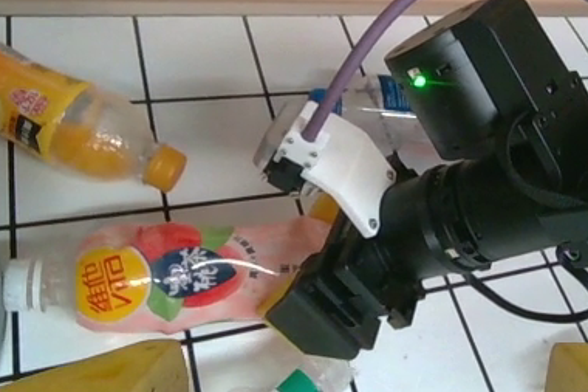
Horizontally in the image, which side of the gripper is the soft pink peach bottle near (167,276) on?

left

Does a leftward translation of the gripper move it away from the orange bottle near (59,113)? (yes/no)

no

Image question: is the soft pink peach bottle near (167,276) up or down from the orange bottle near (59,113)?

down

